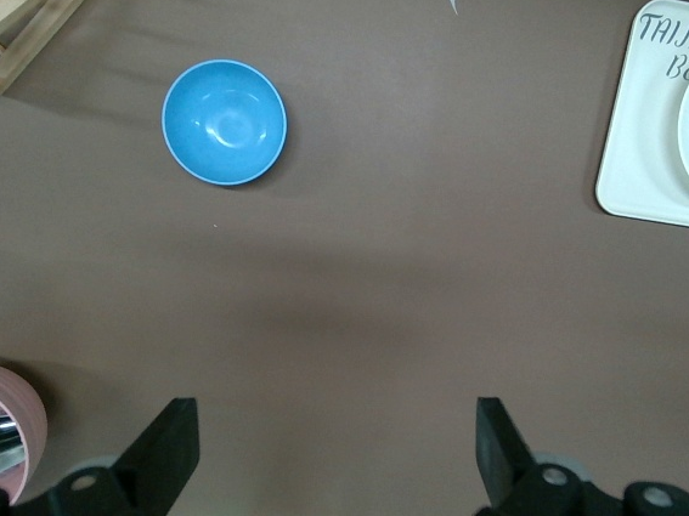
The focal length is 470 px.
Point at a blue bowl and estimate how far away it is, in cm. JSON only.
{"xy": [222, 109], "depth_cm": 54.8}
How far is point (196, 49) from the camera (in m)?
0.548
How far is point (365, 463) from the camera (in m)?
0.645
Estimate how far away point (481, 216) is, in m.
0.597
